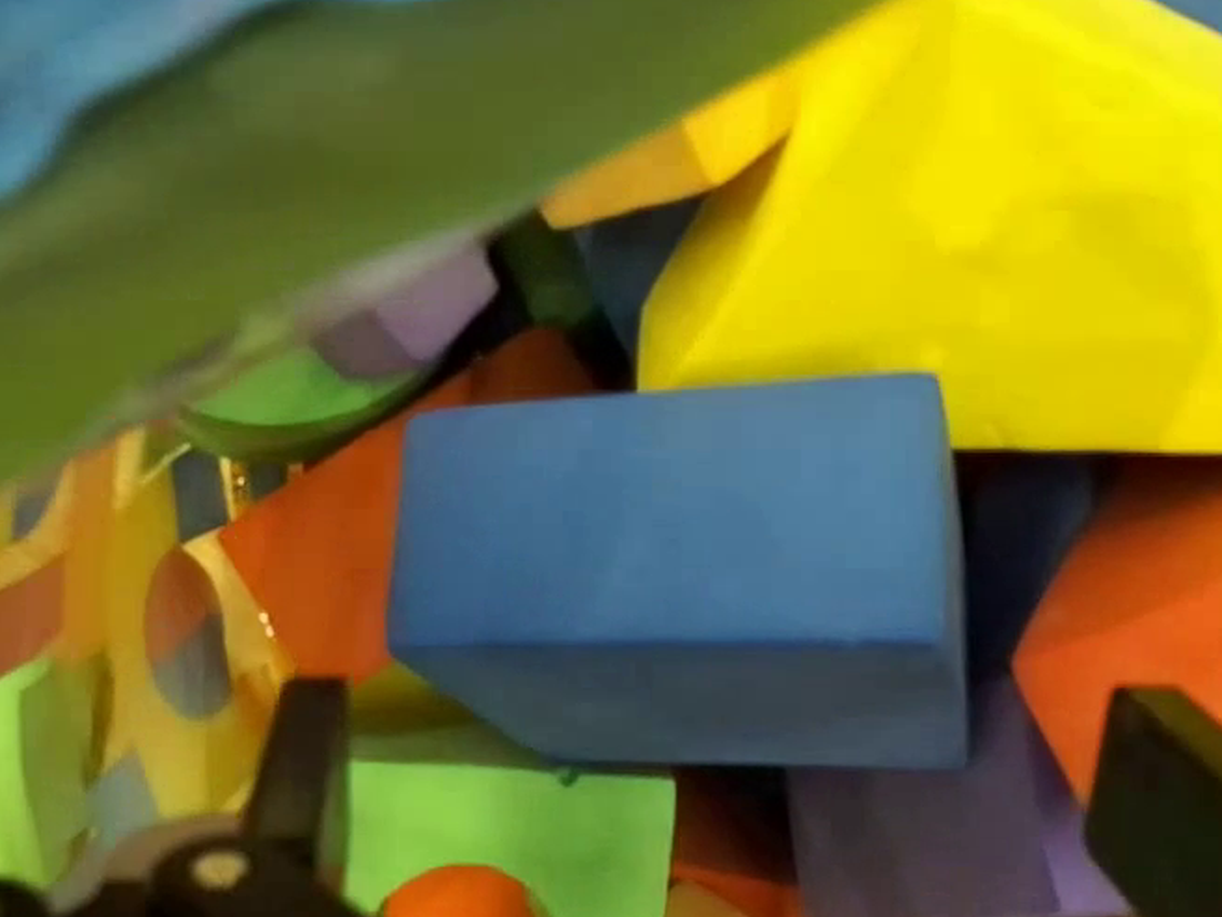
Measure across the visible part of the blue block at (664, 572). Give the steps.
Physical size ~ 7.7 cm
Endpoints: (392, 572), (962, 572)
Size in pixels = 962 - 392 = 570 px
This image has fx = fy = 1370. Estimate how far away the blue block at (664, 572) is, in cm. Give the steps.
Distance = focal length * physical size / size in pixels = 1370 * 7.7 / 570 = 18.5 cm
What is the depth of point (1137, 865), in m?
0.149
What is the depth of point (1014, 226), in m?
0.178
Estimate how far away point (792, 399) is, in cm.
18.3
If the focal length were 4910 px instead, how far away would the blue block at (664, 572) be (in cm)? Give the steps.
Distance = focal length * physical size / size in pixels = 4910 * 7.7 / 570 = 66.3 cm
